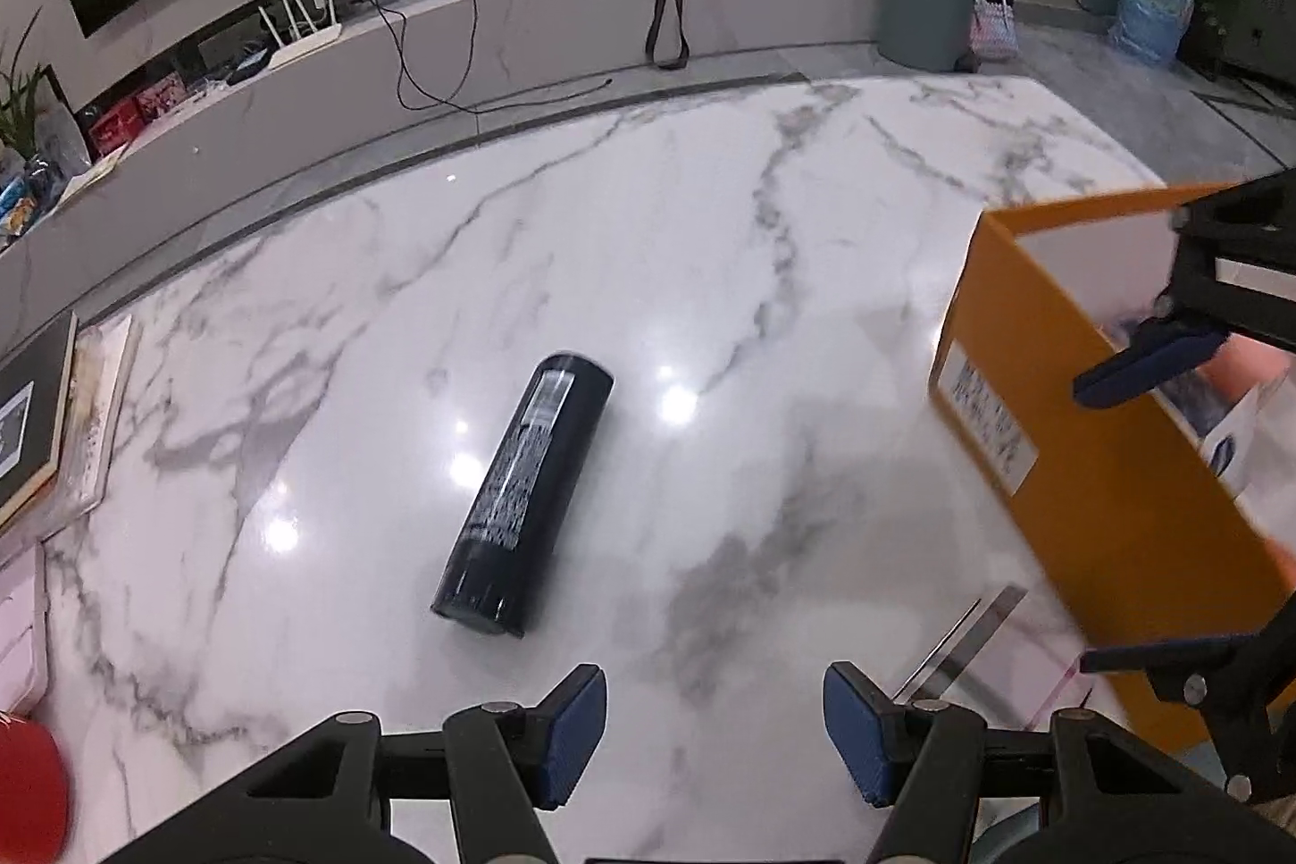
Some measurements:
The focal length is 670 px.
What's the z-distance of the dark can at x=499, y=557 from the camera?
25.4 centimetres.

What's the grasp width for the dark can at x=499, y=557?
3.8 centimetres.

